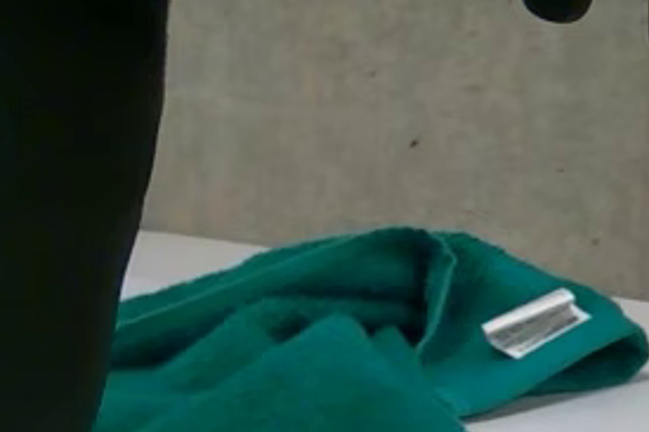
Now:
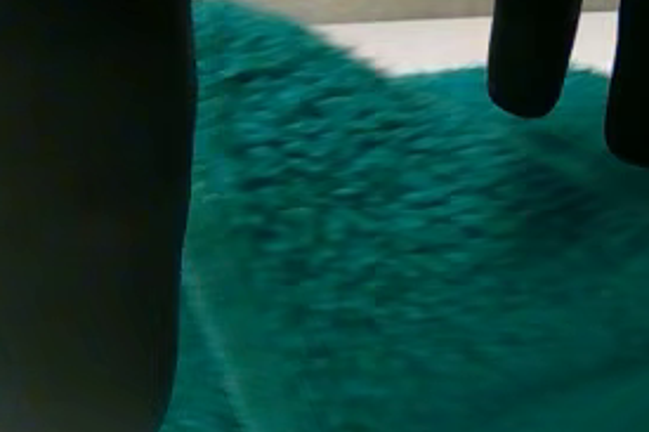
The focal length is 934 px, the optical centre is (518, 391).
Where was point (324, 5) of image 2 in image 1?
hidden
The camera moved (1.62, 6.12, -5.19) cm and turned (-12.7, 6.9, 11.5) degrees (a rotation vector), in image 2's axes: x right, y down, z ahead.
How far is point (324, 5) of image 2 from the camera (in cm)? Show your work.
In image 1: hidden, so can't triangulate
Estimated depth ≈ 73.2 cm
